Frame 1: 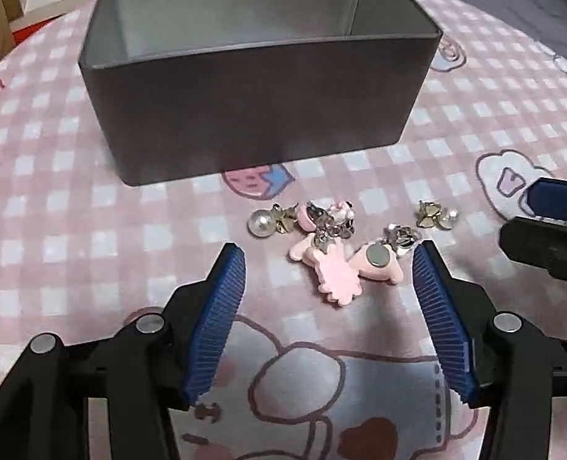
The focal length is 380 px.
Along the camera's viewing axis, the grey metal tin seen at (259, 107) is 0.141 m out.
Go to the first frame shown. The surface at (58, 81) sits 0.192 m from the camera.
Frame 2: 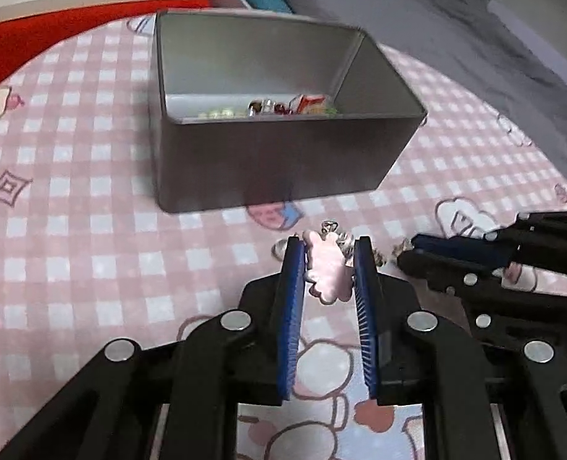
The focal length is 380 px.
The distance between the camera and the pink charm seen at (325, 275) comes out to 0.124 m.
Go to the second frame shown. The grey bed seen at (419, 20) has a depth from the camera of 0.930 m.
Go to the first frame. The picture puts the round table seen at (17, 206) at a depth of 0.152 m.
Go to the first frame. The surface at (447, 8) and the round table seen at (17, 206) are 0.353 m apart.
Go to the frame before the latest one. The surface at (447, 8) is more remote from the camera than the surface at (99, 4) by 0.150 m.
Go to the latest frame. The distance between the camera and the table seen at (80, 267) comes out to 0.167 m.
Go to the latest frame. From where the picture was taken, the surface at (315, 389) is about 0.168 m away.
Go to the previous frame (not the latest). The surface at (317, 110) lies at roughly 0.151 m from the camera.
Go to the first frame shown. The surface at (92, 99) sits 0.120 m from the camera.
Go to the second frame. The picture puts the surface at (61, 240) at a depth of 0.170 m.
